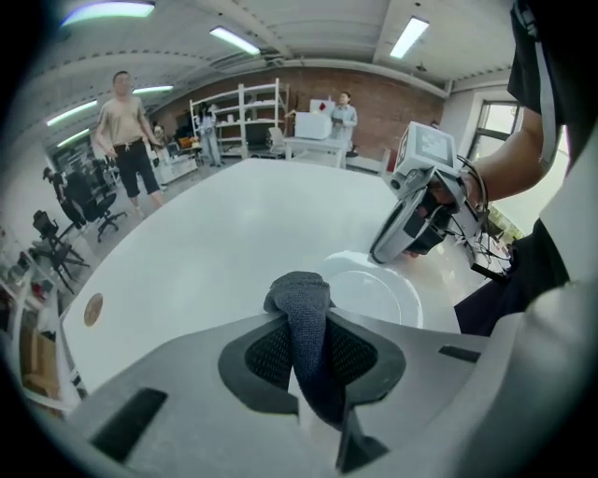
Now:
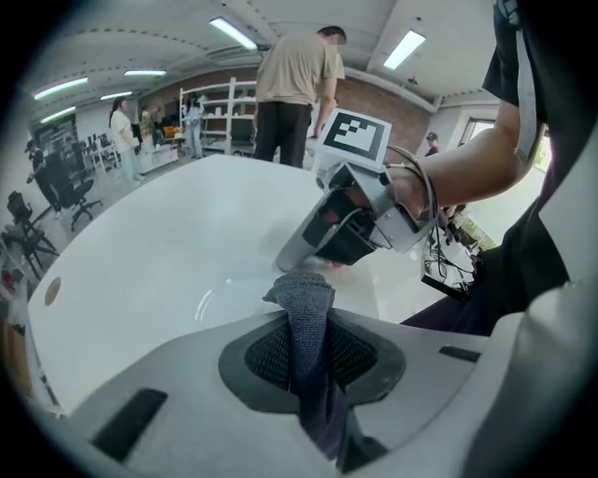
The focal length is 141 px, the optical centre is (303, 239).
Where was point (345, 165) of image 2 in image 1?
[435, 171]
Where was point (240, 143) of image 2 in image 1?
[256, 147]
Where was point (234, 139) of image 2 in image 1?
[250, 144]
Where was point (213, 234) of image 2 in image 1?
[289, 235]
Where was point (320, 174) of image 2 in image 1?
[396, 176]
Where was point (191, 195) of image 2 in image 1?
[246, 198]
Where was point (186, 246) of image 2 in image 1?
[265, 249]
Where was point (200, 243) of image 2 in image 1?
[279, 244]
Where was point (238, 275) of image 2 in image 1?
[332, 273]
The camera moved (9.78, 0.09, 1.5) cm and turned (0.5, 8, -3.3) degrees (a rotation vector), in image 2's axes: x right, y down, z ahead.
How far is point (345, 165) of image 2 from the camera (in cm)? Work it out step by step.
Match in image 1: (435, 171)
Lens distortion: too large to triangulate
Depth ~ 11.7 cm
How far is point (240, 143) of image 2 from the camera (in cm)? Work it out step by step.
Match in image 1: (256, 147)
Lens distortion: too large to triangulate
Depth ~ 328.1 cm
